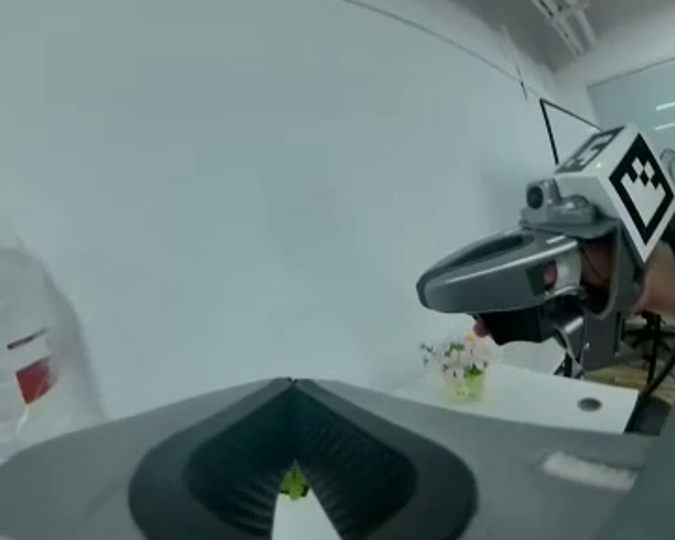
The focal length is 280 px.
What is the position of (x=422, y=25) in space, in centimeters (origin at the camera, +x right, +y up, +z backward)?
(45.6, 114.4, -106.5)

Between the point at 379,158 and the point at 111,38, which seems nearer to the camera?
the point at 111,38

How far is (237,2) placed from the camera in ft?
1.956

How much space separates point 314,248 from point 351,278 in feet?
0.490

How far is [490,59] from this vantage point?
4.668 ft

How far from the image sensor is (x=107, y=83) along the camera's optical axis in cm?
44.1

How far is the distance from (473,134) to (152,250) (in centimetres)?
139.6

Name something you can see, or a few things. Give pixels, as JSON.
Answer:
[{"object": "point", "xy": [287, 389]}]

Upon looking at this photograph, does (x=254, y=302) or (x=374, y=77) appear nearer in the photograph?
(x=254, y=302)

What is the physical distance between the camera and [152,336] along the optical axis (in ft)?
1.780

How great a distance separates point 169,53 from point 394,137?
29.56 inches

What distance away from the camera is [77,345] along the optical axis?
449 millimetres

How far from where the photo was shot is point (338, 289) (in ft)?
2.638

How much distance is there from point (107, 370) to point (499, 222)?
1.602 metres

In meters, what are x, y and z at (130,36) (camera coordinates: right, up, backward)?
(-0.506, 0.589, -0.451)

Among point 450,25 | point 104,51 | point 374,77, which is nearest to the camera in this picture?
point 104,51

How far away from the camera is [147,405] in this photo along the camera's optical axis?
53.5 cm

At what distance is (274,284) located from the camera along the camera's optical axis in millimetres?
699
